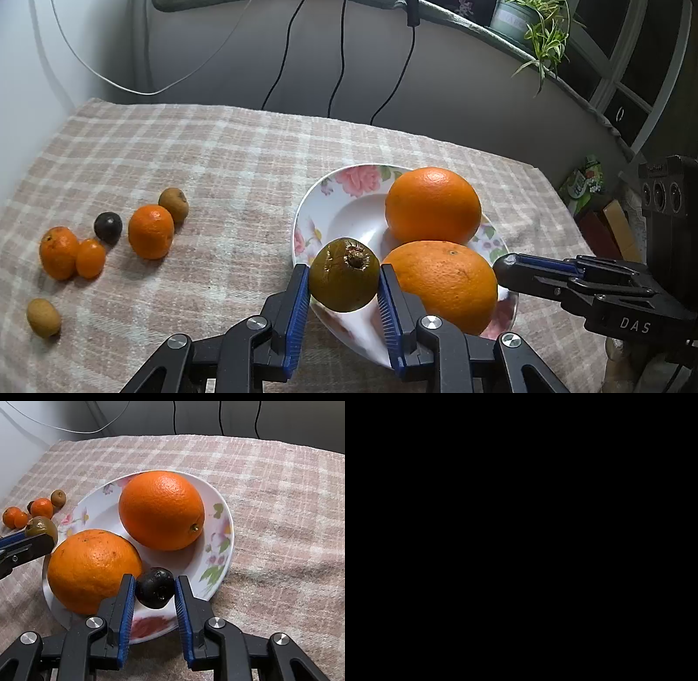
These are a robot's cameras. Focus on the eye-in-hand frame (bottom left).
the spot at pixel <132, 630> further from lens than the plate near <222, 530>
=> No.
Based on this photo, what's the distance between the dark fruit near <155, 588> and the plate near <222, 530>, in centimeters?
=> 7.6
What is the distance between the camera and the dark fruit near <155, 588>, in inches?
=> 4.6
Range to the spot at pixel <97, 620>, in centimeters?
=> 7.7
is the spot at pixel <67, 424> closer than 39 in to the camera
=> Yes.
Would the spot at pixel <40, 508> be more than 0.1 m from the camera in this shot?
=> Yes.
